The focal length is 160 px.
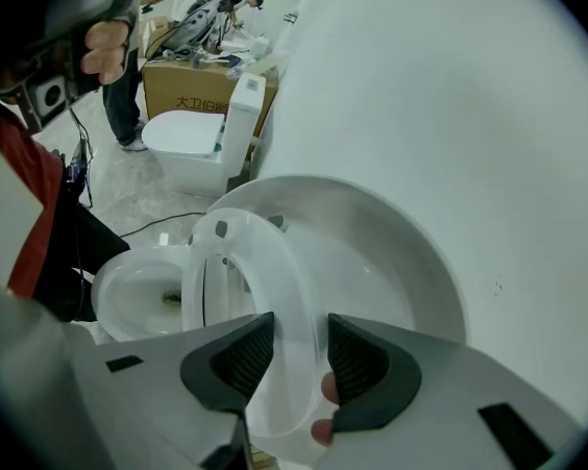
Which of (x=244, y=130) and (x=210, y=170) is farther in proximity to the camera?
(x=210, y=170)

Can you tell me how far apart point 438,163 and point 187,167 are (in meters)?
0.96

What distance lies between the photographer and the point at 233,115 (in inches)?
19.11

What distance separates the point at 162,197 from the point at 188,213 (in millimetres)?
219

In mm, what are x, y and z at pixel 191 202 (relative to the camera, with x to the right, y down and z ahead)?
(-685, -217, 942)

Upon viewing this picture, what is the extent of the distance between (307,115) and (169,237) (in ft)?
3.18

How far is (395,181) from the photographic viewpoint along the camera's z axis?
0.14 metres

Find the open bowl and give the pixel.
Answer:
(141, 290)

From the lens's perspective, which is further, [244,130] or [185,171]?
[185,171]

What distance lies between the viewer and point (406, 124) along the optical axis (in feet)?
0.41

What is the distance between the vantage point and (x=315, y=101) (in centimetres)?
31.2

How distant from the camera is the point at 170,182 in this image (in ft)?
2.76

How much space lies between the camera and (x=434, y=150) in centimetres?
10.0

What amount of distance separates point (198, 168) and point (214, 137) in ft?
0.59

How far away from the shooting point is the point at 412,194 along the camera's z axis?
12.0 centimetres

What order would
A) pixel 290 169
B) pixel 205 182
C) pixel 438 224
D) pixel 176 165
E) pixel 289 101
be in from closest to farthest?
pixel 438 224, pixel 290 169, pixel 289 101, pixel 176 165, pixel 205 182

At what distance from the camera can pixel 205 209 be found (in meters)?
0.97

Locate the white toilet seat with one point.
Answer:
(283, 290)

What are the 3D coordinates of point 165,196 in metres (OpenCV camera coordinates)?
(-0.851, -0.258, 0.868)
